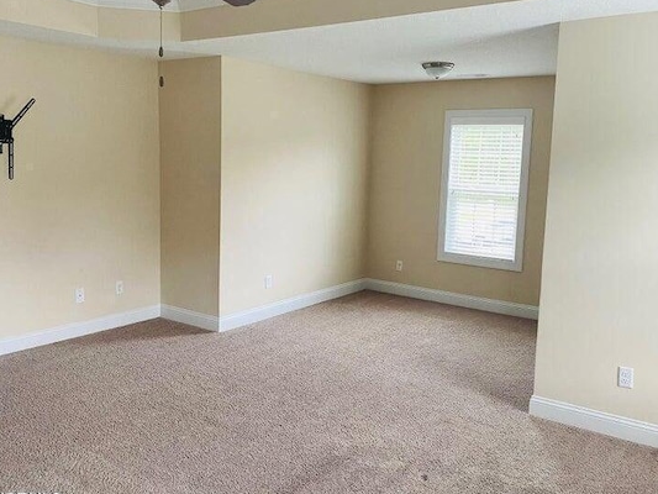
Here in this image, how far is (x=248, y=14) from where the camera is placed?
3.93 metres

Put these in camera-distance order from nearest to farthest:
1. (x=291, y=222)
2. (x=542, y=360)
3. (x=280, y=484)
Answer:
(x=280, y=484) < (x=542, y=360) < (x=291, y=222)

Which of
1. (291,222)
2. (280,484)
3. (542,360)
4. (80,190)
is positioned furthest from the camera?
(291,222)

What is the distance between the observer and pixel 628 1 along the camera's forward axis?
2.86 m

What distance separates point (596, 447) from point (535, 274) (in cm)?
274

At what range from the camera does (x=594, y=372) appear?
11.2ft

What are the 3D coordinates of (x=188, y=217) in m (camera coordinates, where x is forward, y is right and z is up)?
(5.19, -1.21, 0.25)

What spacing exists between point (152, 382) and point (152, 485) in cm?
129

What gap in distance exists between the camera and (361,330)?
5.31 metres

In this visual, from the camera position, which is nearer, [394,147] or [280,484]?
[280,484]

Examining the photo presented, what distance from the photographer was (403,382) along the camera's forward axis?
13.5ft

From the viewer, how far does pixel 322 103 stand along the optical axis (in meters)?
5.94

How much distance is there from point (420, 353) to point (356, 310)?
52.6 inches

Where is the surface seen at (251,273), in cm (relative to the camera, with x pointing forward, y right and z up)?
(537, -69, -23)

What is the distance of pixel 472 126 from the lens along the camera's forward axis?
5.98 m

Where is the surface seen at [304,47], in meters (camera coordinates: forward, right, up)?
(4.32, -0.18, 1.44)

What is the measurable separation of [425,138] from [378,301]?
1.78 meters

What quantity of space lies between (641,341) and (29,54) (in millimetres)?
4440

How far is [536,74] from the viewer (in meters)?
5.42

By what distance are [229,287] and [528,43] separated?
9.88 ft

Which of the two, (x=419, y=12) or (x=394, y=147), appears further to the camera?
(x=394, y=147)

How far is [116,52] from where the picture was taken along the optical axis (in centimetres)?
477
